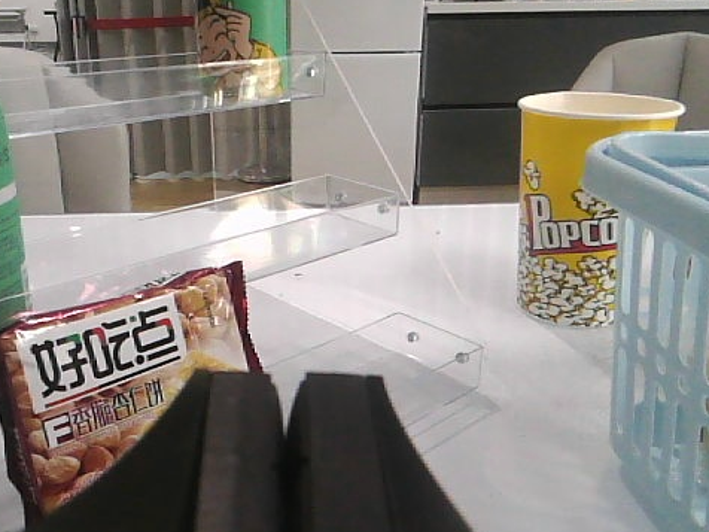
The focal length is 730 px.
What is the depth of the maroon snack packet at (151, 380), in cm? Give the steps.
True size ≈ 13.2 cm
Edges: (2, 426), (253, 349)
Apparent size = √((253 - 2)² + (426 - 349)²) = 263 px
Distance = focal length · true size / apparent size = 730 · 13.2 / 263 = 36.6 cm
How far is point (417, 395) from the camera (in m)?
0.51
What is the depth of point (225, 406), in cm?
10.5
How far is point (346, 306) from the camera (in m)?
0.65
